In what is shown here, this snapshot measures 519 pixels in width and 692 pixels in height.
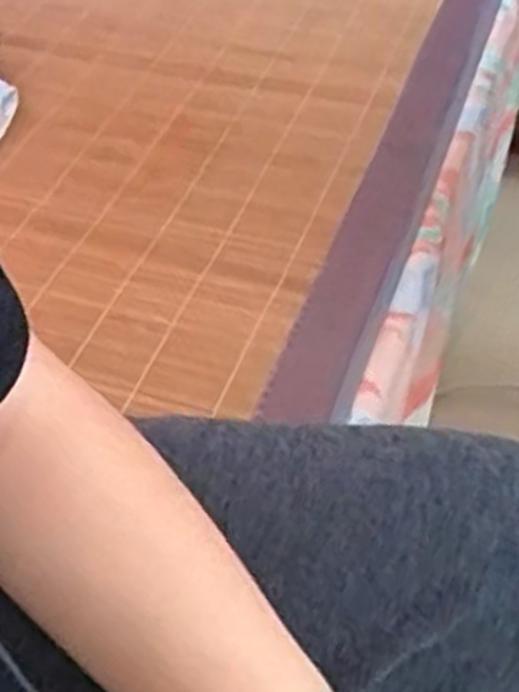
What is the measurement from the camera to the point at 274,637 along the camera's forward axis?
34.5 cm

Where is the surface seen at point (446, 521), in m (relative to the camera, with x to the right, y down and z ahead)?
(0.073, 0.070, 0.393)

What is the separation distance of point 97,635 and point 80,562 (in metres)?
0.028

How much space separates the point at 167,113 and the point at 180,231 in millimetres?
159

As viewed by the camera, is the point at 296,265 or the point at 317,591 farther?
the point at 296,265

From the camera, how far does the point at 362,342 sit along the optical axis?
26.10 inches

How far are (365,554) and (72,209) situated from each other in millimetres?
481

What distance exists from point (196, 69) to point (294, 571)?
62.8 centimetres

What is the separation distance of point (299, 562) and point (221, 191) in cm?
45.8

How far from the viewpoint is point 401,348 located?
0.680 metres

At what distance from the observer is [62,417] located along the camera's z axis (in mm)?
346

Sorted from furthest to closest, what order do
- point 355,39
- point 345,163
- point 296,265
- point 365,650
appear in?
1. point 355,39
2. point 345,163
3. point 296,265
4. point 365,650

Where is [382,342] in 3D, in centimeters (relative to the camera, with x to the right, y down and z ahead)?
(8.3, -0.2, 67.4)

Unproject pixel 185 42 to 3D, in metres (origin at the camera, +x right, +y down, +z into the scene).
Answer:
(-0.073, -0.295, 0.946)

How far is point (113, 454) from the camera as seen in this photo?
348mm

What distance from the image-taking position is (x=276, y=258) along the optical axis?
28.82 inches

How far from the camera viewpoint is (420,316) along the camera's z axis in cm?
71.2

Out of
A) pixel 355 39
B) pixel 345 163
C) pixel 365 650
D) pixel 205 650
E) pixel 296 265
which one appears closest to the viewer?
pixel 205 650

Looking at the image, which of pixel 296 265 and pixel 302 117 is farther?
pixel 302 117

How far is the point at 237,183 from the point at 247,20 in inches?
10.17

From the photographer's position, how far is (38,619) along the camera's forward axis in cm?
35.8

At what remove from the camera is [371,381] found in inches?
25.52

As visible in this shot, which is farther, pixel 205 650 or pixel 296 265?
pixel 296 265
